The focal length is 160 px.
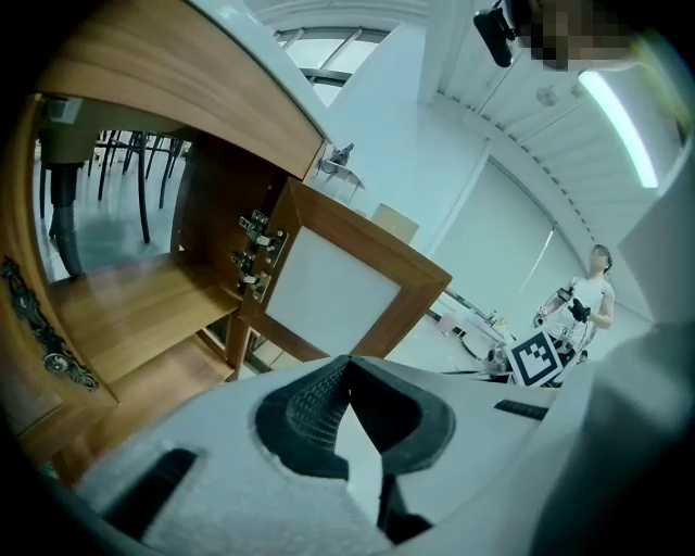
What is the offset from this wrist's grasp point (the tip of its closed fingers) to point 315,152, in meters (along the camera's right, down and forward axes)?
(-0.056, -0.239, 0.101)

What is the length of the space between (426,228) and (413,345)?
1.506m

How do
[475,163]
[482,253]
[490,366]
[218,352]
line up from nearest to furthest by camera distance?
1. [490,366]
2. [218,352]
3. [475,163]
4. [482,253]

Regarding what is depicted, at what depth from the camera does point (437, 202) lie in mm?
1944

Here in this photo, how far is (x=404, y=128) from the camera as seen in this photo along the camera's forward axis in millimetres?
1757

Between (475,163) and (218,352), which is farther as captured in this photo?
(475,163)

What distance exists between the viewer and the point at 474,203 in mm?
1935

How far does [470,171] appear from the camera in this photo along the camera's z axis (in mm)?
1722

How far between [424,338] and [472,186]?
2.114 m

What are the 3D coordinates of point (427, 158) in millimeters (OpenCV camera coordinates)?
(1072, -1593, 1815)

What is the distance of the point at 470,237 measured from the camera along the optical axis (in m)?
2.073

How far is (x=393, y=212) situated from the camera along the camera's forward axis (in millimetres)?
2082

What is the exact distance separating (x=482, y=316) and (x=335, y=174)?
10.241ft

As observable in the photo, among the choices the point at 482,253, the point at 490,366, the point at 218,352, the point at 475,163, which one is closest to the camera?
the point at 490,366

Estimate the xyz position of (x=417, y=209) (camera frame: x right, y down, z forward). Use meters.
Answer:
(0.935, -0.899, 2.024)

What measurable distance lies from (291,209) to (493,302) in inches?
128.55

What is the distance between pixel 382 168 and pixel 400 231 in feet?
2.953

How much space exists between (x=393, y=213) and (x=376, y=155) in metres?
0.848

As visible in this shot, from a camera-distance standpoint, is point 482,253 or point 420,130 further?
point 482,253

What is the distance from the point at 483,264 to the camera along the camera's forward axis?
2128 mm

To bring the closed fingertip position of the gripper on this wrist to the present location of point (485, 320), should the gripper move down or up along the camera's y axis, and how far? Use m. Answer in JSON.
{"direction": "down", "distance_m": 0.660}

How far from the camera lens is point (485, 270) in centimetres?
214.3

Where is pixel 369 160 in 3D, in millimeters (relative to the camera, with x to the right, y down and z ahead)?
(303, -1592, 1980)

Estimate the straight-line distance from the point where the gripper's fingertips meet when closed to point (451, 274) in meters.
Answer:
2.680

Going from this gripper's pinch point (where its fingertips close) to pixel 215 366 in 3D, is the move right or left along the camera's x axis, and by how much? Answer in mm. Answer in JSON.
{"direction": "left", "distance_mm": 400}

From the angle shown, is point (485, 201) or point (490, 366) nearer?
point (490, 366)

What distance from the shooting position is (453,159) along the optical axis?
173.8 cm
